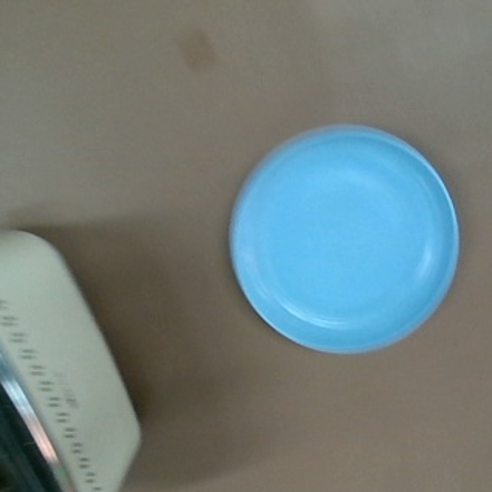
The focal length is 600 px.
What does the plate at pixel (344, 242) measure across (cm)? Round it. Digits only.
=> 20
